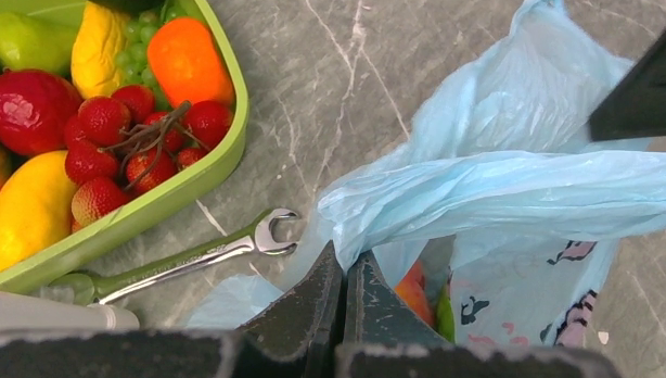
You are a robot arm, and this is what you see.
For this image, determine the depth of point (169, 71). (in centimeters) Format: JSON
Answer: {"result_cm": 39.3}
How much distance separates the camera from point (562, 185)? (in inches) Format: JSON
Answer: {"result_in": 5.2}
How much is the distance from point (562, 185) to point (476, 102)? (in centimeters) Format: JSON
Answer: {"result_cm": 6.7}
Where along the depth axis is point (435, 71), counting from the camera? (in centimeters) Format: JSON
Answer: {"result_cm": 45.7}
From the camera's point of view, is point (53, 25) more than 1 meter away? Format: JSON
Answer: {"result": false}
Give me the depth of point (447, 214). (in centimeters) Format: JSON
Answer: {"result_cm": 14.1}
